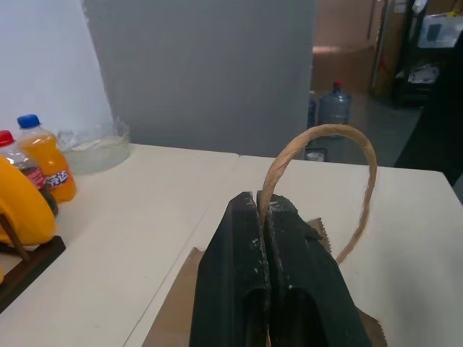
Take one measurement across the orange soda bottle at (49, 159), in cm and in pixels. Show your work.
Physical span ≈ 15.4 cm
Endpoints: (20, 117), (74, 195)
Span in pixels = √((74 - 20)² + (195 - 117)²) = 95 px
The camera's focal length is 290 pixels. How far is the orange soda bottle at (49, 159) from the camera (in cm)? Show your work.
Distance from the camera = focal length · physical span / span in pixels = 290 · 15.4 / 95 = 47.0 cm
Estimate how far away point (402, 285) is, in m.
0.32
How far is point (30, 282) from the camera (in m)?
0.35
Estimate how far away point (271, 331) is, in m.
0.06
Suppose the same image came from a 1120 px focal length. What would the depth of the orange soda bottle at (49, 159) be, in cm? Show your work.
Distance from the camera = focal length · physical span / span in pixels = 1120 · 15.4 / 95 = 181.6 cm
